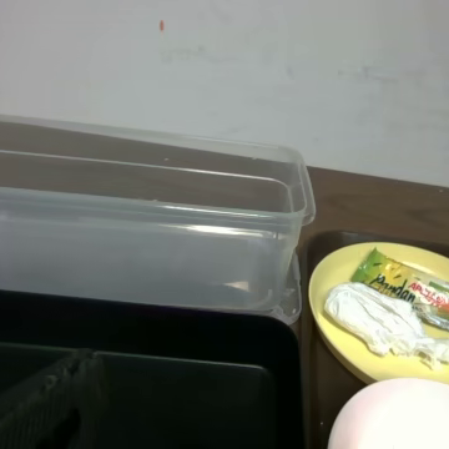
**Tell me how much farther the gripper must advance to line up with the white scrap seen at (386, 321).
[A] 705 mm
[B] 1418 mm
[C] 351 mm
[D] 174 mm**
D

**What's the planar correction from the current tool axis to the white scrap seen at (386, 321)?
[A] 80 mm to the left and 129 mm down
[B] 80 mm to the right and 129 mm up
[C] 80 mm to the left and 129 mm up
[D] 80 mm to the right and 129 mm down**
D

